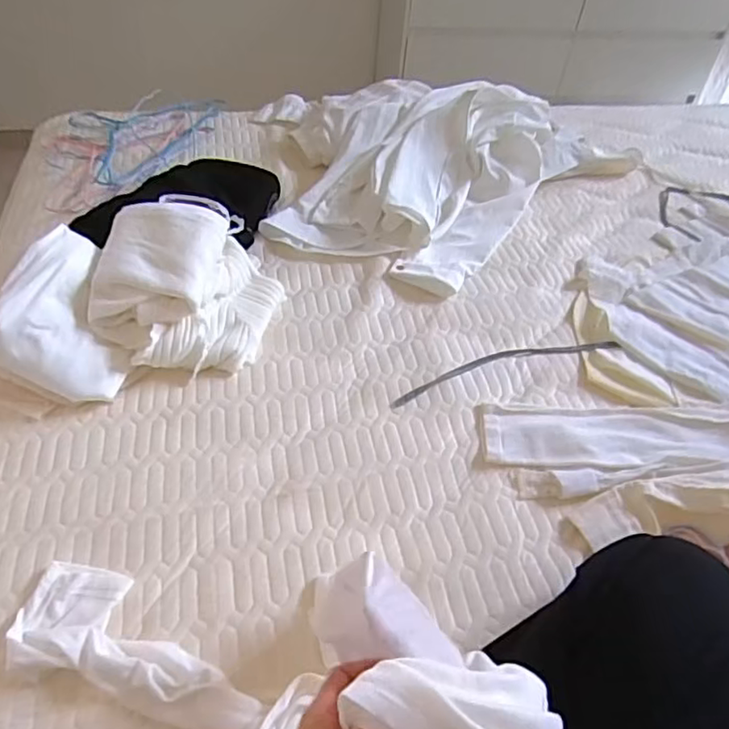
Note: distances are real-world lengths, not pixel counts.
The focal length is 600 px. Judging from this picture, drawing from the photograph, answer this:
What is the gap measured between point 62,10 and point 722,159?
88.95 inches

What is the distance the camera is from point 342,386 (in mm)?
774

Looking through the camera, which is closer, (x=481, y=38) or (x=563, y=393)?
(x=563, y=393)

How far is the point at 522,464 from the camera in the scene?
703 millimetres

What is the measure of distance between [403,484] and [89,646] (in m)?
0.344

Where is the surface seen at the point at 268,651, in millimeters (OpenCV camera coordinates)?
(-88, 265, 553)

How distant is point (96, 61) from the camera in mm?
2278

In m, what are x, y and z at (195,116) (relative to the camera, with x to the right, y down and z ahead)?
(-0.350, -0.514, 1.239)

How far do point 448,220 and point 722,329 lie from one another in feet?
1.477

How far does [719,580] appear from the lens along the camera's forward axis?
0.506 m

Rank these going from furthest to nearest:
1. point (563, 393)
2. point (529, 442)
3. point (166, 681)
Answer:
point (563, 393) → point (529, 442) → point (166, 681)

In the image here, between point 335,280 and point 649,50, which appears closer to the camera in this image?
point 335,280

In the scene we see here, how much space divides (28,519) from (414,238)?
2.173 feet

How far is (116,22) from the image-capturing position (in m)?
2.264

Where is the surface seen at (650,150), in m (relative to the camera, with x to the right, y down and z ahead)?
(0.621, -0.465, 1.298)

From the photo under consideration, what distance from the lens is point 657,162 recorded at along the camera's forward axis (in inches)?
49.38

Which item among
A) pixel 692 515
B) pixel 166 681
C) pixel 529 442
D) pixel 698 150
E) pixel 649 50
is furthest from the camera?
pixel 649 50

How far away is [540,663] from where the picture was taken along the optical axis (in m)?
0.492

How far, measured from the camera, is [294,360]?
2.619ft

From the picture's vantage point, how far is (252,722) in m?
0.492

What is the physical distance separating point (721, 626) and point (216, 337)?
0.609 meters

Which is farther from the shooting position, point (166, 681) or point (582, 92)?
point (582, 92)

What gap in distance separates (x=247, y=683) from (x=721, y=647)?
39.0 cm
